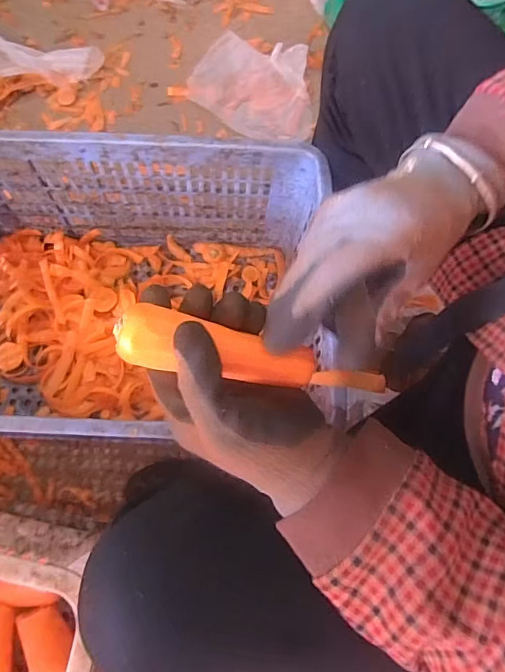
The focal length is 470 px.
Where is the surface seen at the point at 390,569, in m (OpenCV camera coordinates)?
(0.073, 0.126, 0.273)

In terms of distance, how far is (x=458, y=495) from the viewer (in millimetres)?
290

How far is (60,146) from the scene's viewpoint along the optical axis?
0.526 metres

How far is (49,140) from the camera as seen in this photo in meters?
0.519

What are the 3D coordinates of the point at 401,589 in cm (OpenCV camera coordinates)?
(7.7, 13.2, 26.6)

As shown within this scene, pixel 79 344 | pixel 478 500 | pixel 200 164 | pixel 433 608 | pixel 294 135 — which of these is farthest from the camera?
pixel 294 135

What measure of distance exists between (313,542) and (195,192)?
478 mm

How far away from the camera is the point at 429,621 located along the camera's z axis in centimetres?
25.5

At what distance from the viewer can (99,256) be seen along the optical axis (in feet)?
2.405

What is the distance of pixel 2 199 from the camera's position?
0.633 m

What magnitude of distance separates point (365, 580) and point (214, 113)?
0.800m

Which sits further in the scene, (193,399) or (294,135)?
(294,135)

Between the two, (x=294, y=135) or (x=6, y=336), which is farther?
(x=294, y=135)

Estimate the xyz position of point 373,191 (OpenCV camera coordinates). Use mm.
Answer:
(65, -81, 257)

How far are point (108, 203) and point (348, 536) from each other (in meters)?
0.549

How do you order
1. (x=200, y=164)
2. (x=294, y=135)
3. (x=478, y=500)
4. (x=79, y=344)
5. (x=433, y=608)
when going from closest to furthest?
(x=433, y=608), (x=478, y=500), (x=200, y=164), (x=79, y=344), (x=294, y=135)

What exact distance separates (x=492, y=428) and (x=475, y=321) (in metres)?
0.094

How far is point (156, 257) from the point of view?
0.757m

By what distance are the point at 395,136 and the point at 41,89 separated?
0.738 meters

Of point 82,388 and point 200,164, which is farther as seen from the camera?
point 82,388

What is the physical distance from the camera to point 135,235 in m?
0.742

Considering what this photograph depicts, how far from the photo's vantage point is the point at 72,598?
0.385 metres

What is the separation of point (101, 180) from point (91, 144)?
0.072 m
